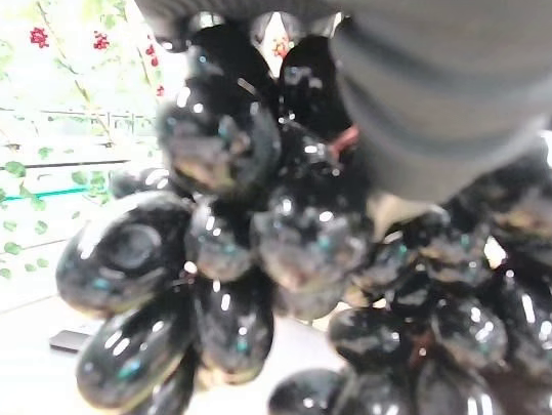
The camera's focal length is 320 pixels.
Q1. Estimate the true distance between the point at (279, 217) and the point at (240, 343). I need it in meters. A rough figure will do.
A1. 0.03 meters

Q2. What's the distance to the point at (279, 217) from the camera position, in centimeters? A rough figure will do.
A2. 6 centimeters

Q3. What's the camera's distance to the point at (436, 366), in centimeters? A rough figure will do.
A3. 7 centimeters

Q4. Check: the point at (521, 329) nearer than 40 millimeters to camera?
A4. No

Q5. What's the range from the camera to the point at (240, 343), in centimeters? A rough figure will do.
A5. 7 centimeters

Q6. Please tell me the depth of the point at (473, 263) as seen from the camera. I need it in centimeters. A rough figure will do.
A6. 7 centimeters

